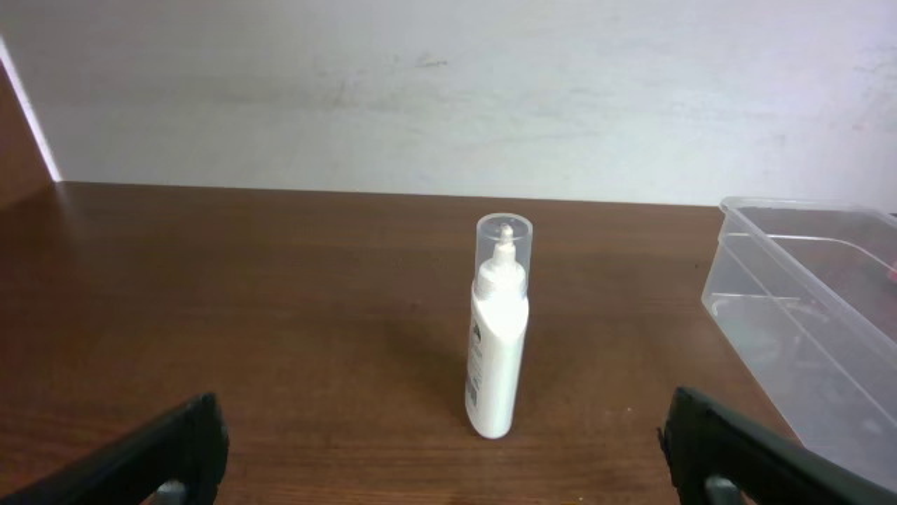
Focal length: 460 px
In the gripper's forward direction, the gap from the tips to the container at (799, 296) measures 17.8 centimeters.
The TCP must translate sideways to align with the container at (799, 296), by 22.5 centimeters to the right.
In the left-right direction, the bottle is displaced from the claw by 2.7 centimeters to the right.
The approach depth from the fingertips to the bottle is about 13.8 centimeters.
